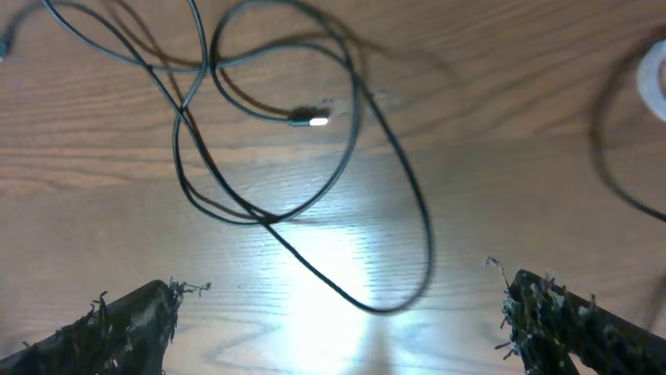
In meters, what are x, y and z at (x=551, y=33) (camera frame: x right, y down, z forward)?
(0.173, -0.119, 0.261)

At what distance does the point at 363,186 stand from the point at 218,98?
160mm

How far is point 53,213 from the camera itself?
383 mm

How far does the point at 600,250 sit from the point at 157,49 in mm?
444

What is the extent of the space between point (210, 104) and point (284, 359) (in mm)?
293

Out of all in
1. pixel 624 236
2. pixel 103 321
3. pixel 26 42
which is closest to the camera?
pixel 103 321

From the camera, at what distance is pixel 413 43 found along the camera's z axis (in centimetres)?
27.9

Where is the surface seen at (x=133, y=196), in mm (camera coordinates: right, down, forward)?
(-211, 11, 361)

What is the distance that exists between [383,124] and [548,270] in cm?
20.6

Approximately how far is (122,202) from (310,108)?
23.4 cm

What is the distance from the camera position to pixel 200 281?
37.8cm

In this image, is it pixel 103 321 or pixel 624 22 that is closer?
pixel 103 321

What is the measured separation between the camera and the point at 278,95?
0.307 meters

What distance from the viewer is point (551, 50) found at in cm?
26.4

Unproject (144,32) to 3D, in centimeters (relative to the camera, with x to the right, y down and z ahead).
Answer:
(-17.3, -14.2, 31.1)

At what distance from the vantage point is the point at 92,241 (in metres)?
0.386

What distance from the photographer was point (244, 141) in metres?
0.324

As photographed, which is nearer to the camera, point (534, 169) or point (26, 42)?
point (534, 169)

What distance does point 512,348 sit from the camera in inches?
13.30

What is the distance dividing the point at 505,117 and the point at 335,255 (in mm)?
200

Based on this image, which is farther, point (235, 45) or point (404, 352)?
point (404, 352)

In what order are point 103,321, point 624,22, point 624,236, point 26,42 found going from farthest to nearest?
point 26,42 → point 624,236 → point 624,22 → point 103,321

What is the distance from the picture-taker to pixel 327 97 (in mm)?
301
